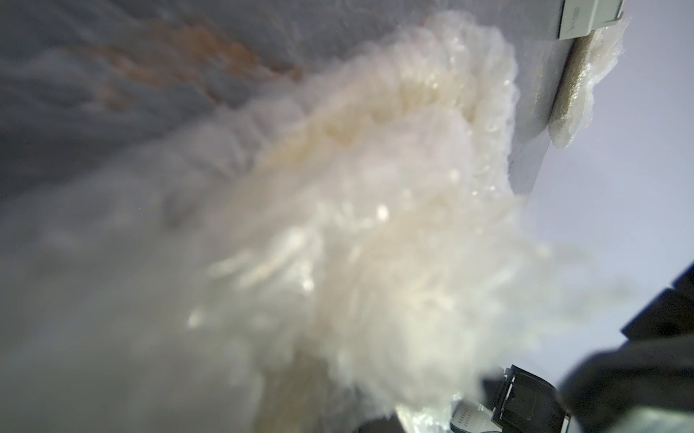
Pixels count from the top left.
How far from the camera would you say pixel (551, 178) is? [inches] Roughly 22.6 in.
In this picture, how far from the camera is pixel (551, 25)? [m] The camera is 0.229 m from pixel (551, 25).
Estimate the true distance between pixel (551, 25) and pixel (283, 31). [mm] Just about 303 mm.
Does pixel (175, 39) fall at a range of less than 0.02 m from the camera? no
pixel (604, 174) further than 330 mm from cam yes
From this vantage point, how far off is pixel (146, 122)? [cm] Estimated at 4.1 cm.
